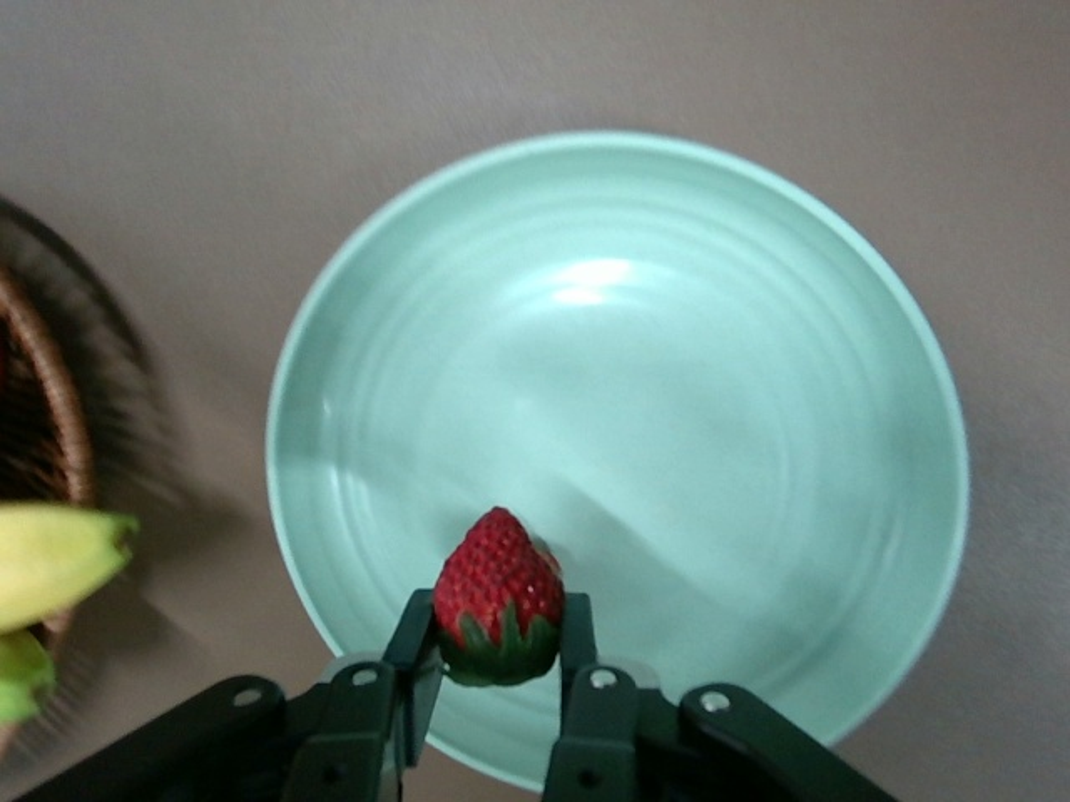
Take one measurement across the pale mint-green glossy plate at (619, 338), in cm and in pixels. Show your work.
Real span ≈ 19.0 cm
Opposite edges: (282, 355), (967, 480)
Span in the image = √((967 − 282)² + (480 − 355)²) = 696 px
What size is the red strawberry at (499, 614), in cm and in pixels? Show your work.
Real span ≈ 4.1 cm
Opposite edges: (499, 508), (499, 684)
Span in the image = 684 − 508 = 176 px
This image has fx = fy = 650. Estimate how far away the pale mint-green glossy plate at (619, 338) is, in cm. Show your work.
Depth = focal length × real span ÷ span in the image = 650 × 19.0 ÷ 696 = 17.7 cm
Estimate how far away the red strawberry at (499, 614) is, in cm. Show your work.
Depth = focal length × real span ÷ span in the image = 650 × 4.1 ÷ 176 = 15.1 cm
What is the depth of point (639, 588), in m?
0.21
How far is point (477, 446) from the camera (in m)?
0.21
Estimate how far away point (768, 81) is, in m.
0.18
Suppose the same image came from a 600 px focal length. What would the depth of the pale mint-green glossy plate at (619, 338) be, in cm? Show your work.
Depth = focal length × real span ÷ span in the image = 600 × 19.0 ÷ 696 = 16.4 cm
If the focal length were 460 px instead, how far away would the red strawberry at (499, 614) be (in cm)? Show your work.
Depth = focal length × real span ÷ span in the image = 460 × 4.1 ÷ 176 = 10.7 cm
